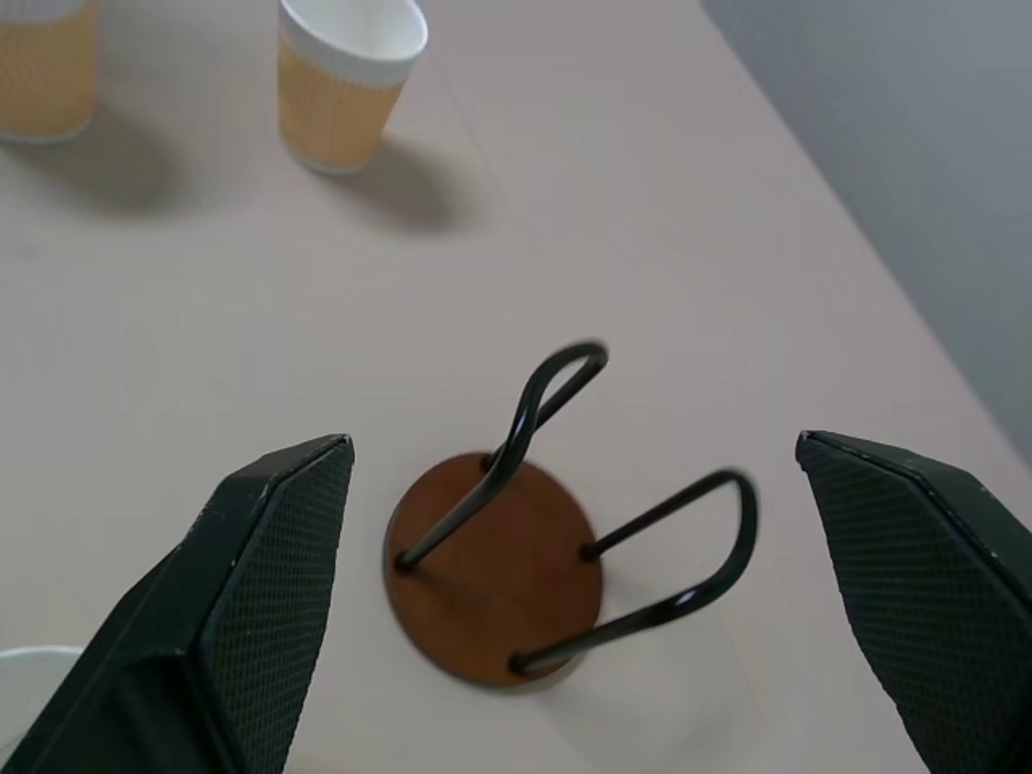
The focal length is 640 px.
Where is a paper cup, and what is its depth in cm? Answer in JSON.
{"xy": [349, 52], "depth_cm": 29.4}
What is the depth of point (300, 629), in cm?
8.0
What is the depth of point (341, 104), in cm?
32.1
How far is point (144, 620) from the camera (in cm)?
6.0
